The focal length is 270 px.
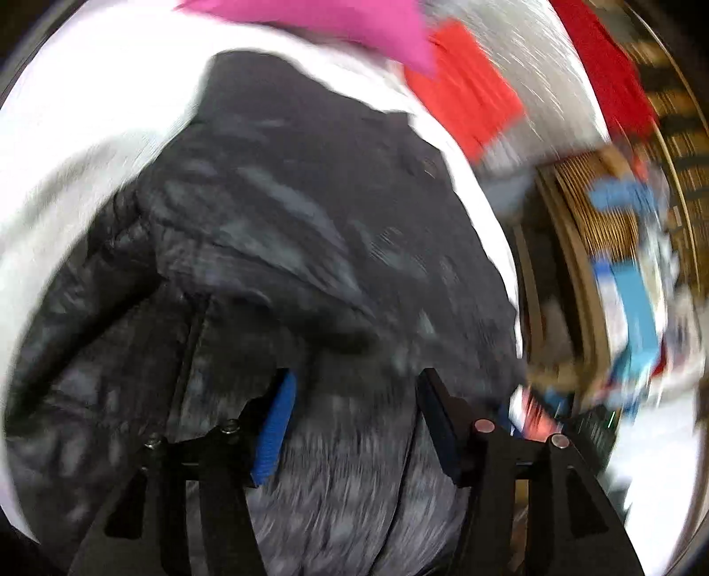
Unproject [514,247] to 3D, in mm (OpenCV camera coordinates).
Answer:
(700, -243, 1025)

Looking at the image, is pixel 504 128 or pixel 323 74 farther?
pixel 504 128

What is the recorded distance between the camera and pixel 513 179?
91.5cm

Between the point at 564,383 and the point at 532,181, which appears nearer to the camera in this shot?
the point at 564,383

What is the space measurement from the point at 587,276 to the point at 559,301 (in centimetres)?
33.0

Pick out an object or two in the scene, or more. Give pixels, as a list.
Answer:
- bed [89, 115]

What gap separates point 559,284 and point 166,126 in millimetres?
1200

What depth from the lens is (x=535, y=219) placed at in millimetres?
981

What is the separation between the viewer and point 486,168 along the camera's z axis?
86.8cm

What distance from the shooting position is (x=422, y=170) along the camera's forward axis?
0.291 m

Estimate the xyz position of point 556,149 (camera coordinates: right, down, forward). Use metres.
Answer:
(0.741, -0.564, 0.667)

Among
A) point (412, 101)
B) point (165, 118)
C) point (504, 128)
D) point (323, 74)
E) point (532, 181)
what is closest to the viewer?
point (165, 118)

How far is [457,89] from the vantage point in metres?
0.520

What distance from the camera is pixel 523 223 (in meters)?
1.030

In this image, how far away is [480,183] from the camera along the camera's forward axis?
39.09 inches

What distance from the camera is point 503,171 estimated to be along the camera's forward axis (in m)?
0.851

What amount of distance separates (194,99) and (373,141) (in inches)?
6.74

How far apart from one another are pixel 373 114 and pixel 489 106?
2.030ft
